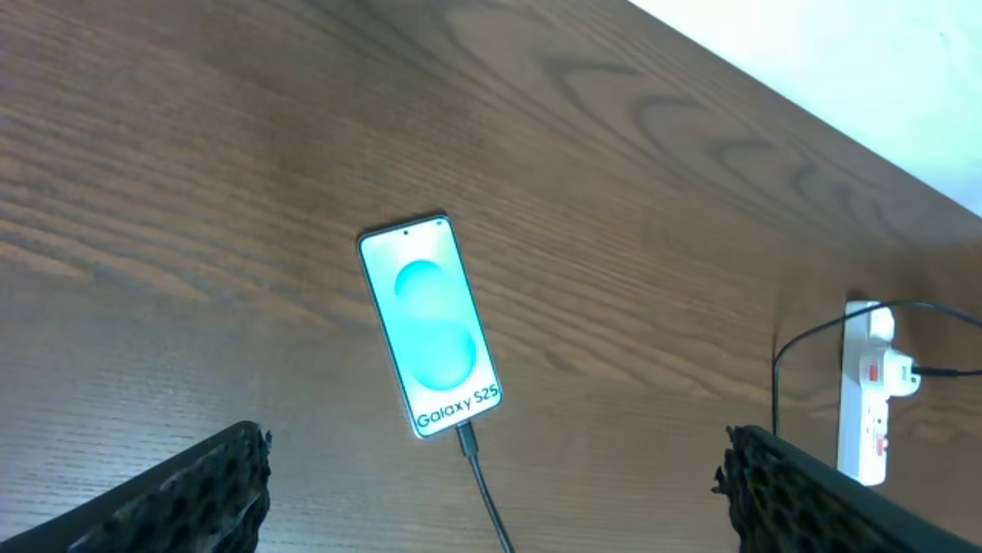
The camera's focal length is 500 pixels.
1. Tell me how much farther the gripper must advance to line up with the phone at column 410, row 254. In millimetres, please. Answer in JSON.
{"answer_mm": 249}
2. Which way is the phone from the fingertips, left or right, and how far? In millimetres, please. Answer in JSON. Count left as positive.
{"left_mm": 59}
